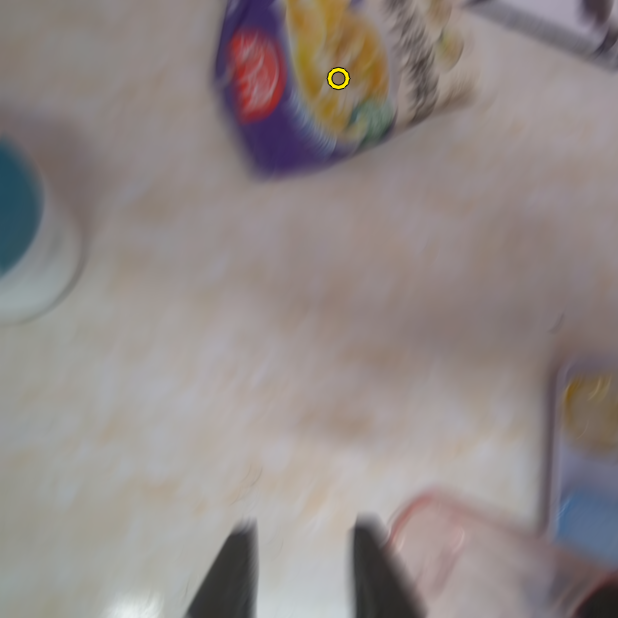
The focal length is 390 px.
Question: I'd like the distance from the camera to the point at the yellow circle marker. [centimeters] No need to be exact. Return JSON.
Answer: {"estimate_cm": 33}

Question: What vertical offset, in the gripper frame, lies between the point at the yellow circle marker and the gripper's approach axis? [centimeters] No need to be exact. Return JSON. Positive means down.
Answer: {"down_cm": -12}

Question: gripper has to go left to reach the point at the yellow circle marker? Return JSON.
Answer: {"estimate": false}

